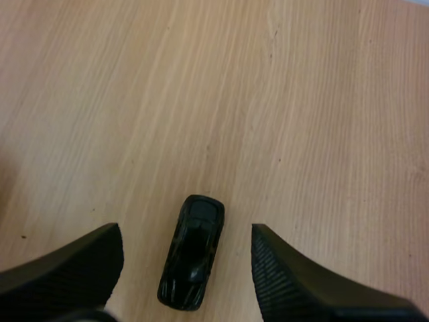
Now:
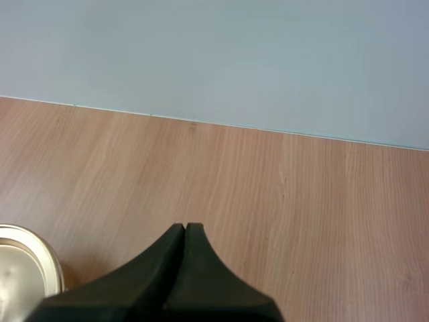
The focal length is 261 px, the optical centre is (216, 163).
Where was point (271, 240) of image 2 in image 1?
[251, 115]
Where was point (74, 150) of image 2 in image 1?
out of view
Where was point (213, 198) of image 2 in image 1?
[163, 49]
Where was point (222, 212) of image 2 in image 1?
[177, 72]
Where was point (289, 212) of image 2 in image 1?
[279, 78]
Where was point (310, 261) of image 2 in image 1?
[303, 146]
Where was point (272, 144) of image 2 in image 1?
out of view
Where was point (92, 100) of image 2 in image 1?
out of view
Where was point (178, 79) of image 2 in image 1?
out of view
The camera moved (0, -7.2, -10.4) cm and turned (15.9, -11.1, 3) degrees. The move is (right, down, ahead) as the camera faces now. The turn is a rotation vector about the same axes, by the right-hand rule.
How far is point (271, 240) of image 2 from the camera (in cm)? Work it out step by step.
Same point in image 1: (251, 115)
Lens distortion: small
With the camera's turn undone = (251, 115) rotated by (-15.9, 11.1, -3) degrees = (303, 185)
Shift in y = 185 - 240 = -55 px
Pixels from centre = 185 - 163 = 22 px
Depth = (focal length × move down - pixels from centre × move ahead) / shift = (261 × (-7.2) - 22 × (-10.4)) / (-55) = (-1879.2 - (-228.8)) / (-55) = -1650.4 / (-55) = 30.0 cm
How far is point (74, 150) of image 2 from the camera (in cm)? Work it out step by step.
Same point in image 1: out of view, so can't triangulate
Estimated depth ≈ 38.9 cm
